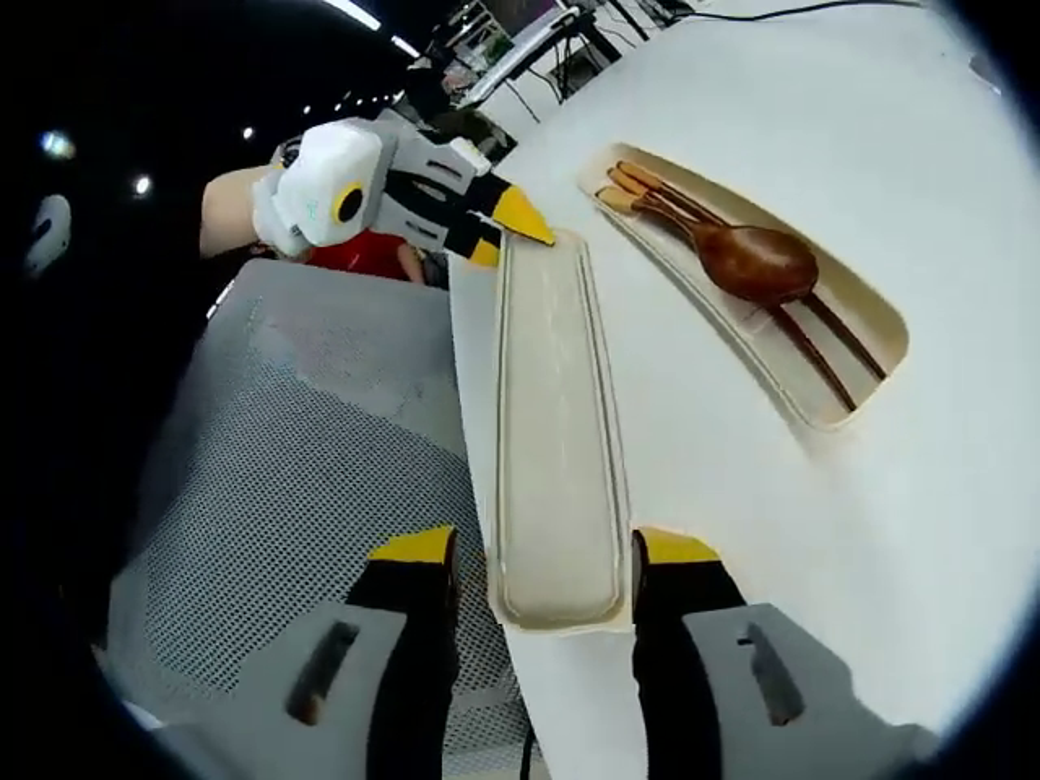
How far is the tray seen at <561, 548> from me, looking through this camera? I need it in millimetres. Estimated at 117 mm.
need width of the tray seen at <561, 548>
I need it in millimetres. roughly 53 mm
